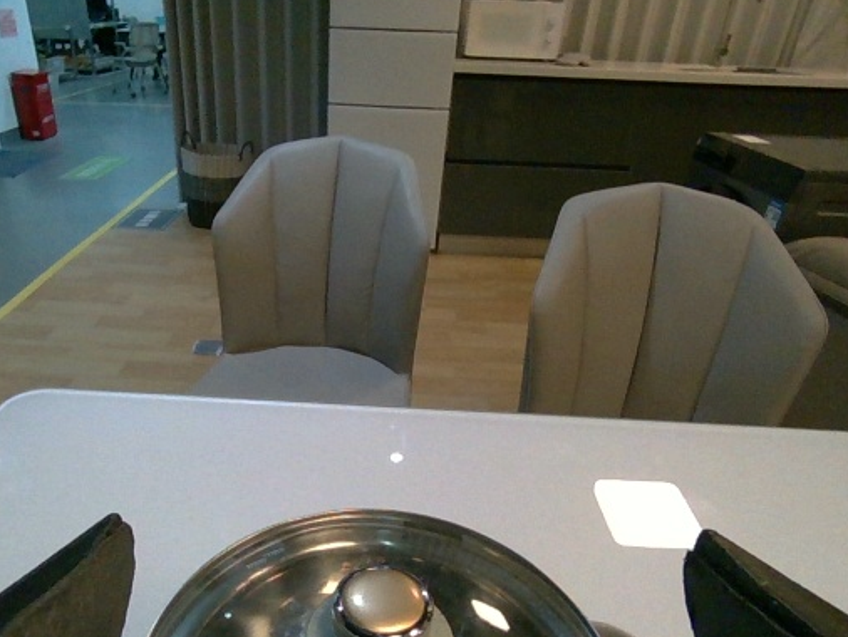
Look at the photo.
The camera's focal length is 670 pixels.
How far must I push the gripper forward so the fingertips line up with the lid knob? Measure in inches.
The lid knob: 5.3 inches.
Up or down, in the image from the gripper's camera, to point the fingers at the lid knob?
Down.
